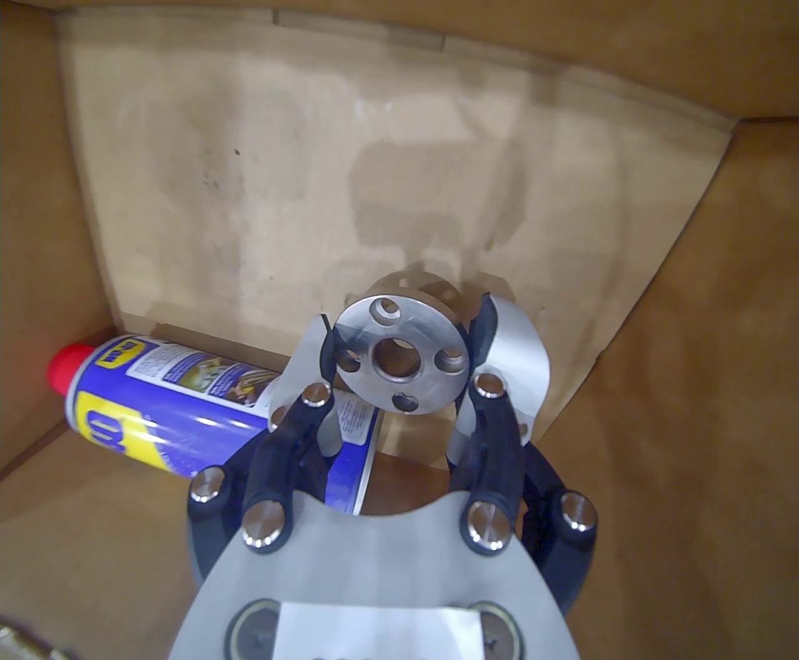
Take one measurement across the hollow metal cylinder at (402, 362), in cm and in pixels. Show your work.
Actual size ≈ 6.4 cm
Endpoints: (399, 273), (404, 412)
Apparent size = √((404 − 399)² + (412 − 273)²) = 139 px
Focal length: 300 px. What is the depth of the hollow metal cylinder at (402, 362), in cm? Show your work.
Depth = focal length × actual size / apparent size = 300 × 6.4 / 139 = 13.8 cm
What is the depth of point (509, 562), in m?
0.053
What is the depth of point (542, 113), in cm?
10.3
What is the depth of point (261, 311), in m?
0.168
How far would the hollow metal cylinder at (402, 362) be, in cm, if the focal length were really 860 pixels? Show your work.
Depth = focal length × actual size / apparent size = 860 × 6.4 / 139 = 39.6 cm
